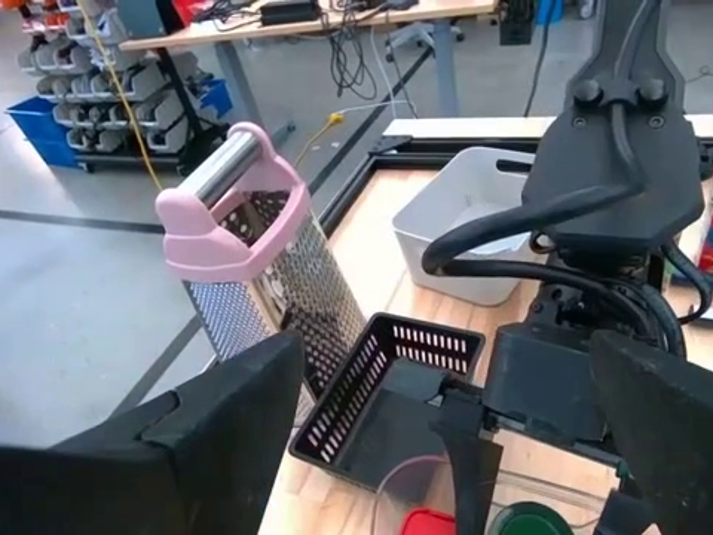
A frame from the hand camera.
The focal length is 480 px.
Prompt: Depth of pixel 375,419 from the viewer?
Response: About 1.4 feet from the camera.

Prompt: Estimate how far from the lens pixel 52,260 is.
Response: 8.4 feet or so.

Prompt: Between pixel 407,468 and pixel 134,171, how much farther out is the latter?
Response: Just about 9.6 feet.

Prompt: what depth is pixel 97,259 at
Response: Around 8.2 feet.

Prompt: How far from the camera would you say pixel 382,63 is?
Response: About 11.8 feet from the camera.

